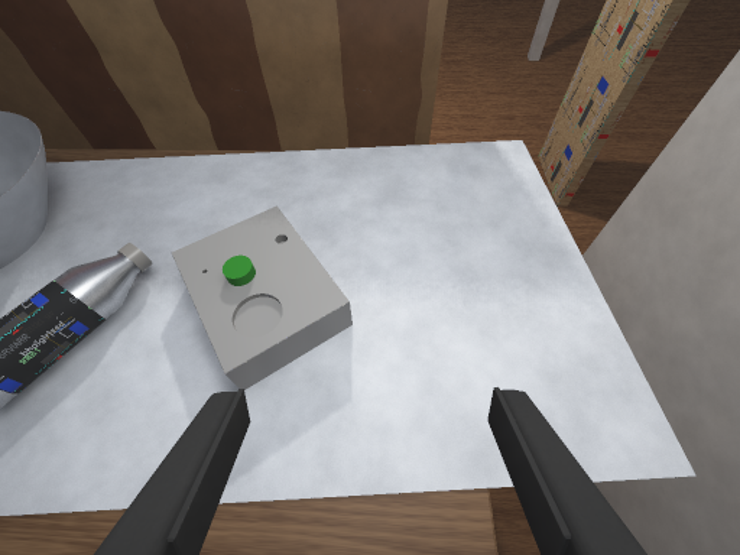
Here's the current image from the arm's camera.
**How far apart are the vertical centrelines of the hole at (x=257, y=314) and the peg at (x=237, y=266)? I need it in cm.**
4.9

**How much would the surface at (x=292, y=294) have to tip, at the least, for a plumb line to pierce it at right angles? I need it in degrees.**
0

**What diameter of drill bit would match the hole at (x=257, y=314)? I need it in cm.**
4.3

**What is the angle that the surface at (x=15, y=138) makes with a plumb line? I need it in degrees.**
31

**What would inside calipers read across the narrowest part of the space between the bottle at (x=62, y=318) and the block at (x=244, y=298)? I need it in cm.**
3.1

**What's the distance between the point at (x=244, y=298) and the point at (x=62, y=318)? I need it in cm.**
15.6

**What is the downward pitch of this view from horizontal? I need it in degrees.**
55

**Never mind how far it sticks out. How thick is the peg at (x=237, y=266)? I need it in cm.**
2.6

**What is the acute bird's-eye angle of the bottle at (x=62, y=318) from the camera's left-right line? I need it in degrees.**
58

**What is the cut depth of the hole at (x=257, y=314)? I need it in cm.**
0.5

